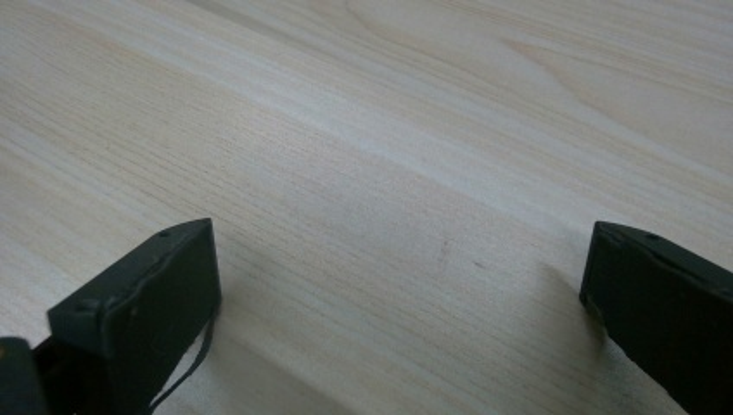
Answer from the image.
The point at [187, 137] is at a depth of 12.2cm.
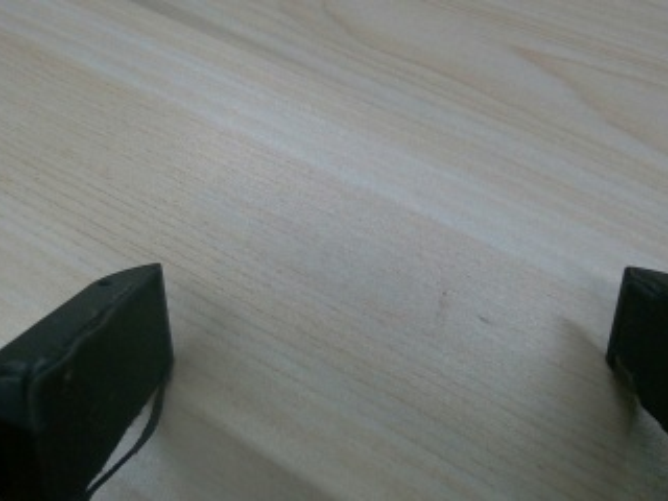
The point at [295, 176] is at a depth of 12.0cm.
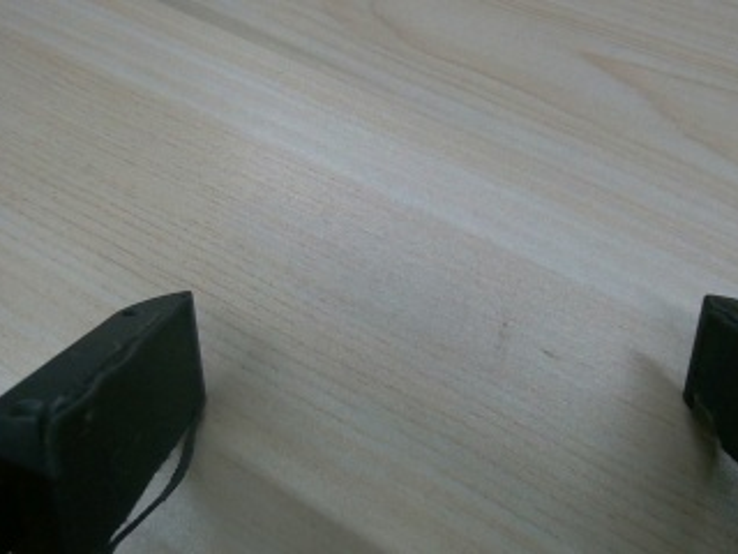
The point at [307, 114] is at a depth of 13.2cm.
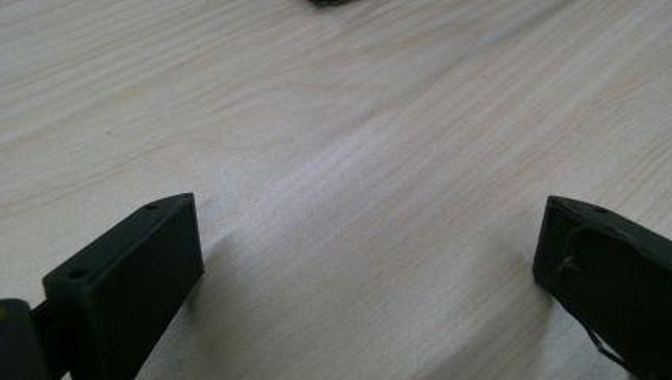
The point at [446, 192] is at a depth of 11.0cm.
